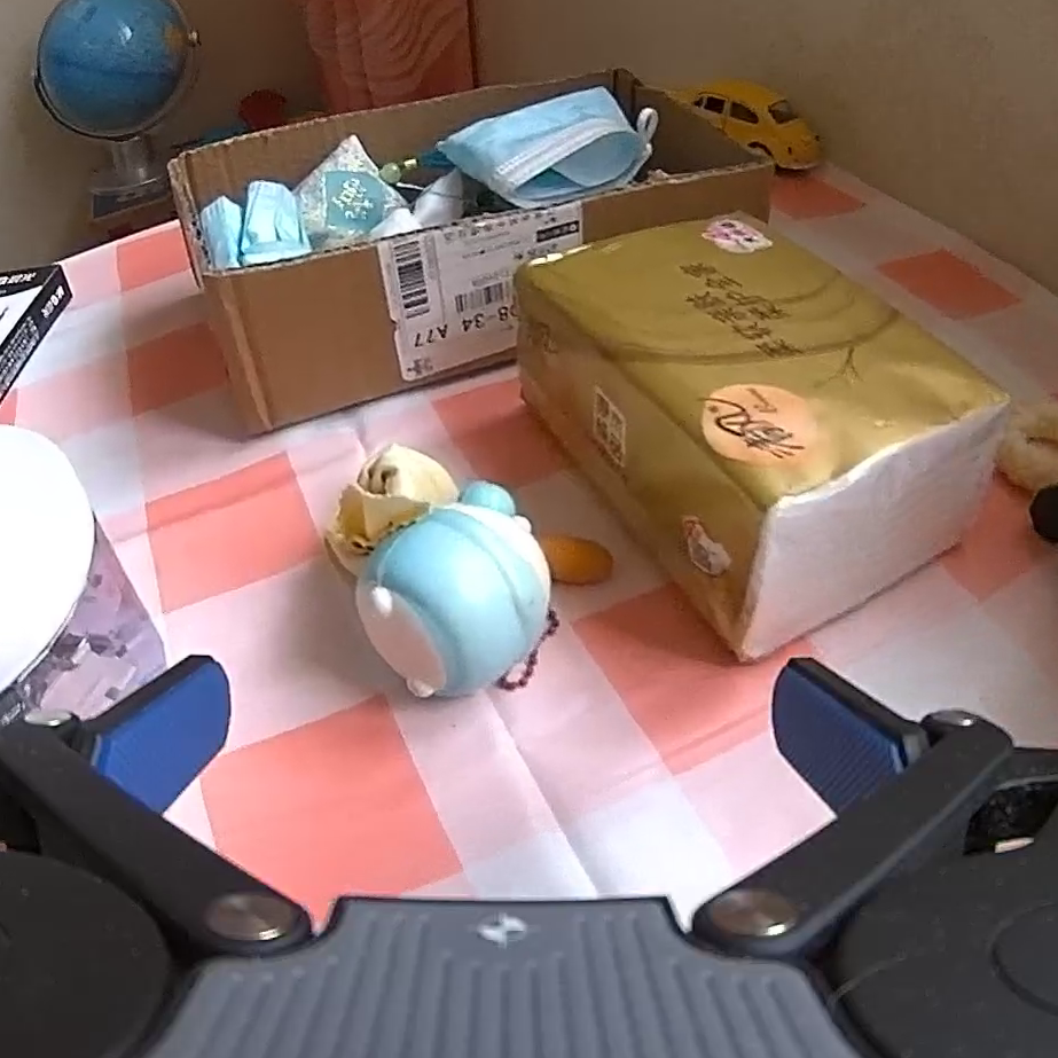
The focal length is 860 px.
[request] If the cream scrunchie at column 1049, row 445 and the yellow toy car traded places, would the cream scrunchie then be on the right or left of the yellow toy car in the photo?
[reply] Left
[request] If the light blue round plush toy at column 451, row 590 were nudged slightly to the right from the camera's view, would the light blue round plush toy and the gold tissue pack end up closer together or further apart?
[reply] Closer together
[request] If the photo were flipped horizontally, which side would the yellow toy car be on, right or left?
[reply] Left
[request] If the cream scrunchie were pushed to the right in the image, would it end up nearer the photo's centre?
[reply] No
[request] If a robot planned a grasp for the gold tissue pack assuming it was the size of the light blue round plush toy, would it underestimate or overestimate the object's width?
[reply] Underestimate
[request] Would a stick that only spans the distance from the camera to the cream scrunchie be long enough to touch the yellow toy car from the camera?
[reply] No
